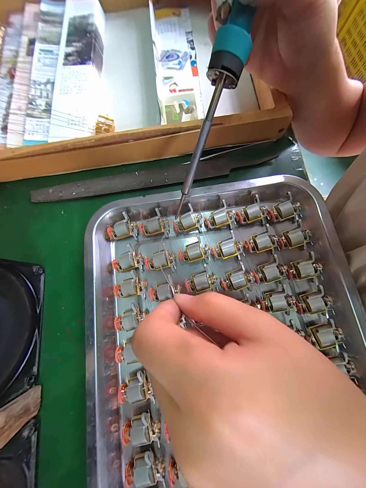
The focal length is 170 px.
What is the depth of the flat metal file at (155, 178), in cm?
21.2
